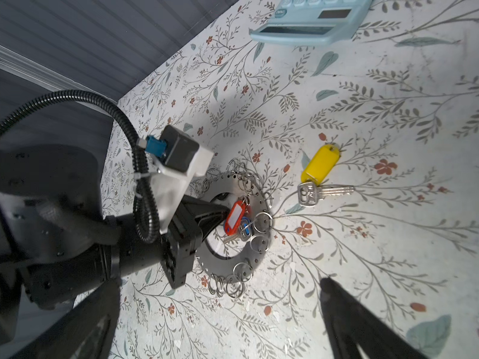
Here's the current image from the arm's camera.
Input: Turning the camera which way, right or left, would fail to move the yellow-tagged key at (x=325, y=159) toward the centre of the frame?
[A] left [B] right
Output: A
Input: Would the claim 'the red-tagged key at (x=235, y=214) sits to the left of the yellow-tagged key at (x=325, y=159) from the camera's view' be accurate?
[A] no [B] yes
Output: B
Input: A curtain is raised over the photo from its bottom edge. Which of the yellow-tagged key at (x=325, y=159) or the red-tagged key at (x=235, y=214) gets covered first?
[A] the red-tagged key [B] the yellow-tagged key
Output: A
